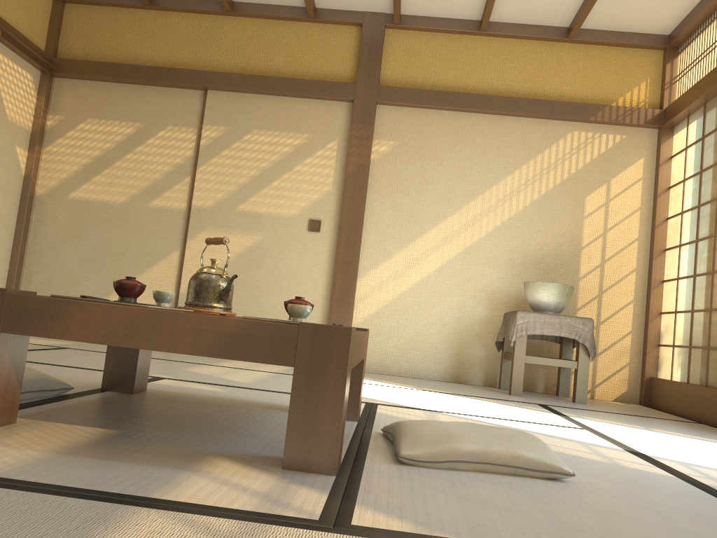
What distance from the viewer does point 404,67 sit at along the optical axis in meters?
5.24

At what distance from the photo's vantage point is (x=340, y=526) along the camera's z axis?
1.10 meters

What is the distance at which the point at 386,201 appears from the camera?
5.14 m

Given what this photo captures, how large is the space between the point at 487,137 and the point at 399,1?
4.22ft

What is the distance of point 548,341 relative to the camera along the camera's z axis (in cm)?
495

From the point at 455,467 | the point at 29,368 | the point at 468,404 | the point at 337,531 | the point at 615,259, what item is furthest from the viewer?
the point at 615,259

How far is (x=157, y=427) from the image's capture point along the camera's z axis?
5.89 ft

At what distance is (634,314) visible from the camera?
494 centimetres

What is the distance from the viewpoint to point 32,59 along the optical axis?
5.11 m

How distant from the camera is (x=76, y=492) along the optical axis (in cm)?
112

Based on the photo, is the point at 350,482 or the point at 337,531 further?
the point at 350,482

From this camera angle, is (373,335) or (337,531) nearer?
(337,531)

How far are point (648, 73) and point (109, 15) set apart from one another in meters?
4.62

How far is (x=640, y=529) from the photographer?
1.30 meters

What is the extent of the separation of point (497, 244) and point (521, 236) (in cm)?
20

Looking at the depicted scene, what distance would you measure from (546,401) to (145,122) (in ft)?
13.0

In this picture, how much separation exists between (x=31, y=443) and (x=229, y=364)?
9.16 feet

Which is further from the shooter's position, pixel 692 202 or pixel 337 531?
pixel 692 202

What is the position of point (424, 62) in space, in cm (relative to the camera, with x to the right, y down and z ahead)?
(56, -174, 524)

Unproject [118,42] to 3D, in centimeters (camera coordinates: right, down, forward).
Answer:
(-209, -198, 542)

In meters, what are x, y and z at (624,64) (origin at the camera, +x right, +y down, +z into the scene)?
(2.21, -1.70, 5.14)

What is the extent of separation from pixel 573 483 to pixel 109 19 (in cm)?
543

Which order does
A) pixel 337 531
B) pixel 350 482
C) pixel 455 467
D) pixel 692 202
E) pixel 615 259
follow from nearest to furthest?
pixel 337 531 < pixel 350 482 < pixel 455 467 < pixel 692 202 < pixel 615 259
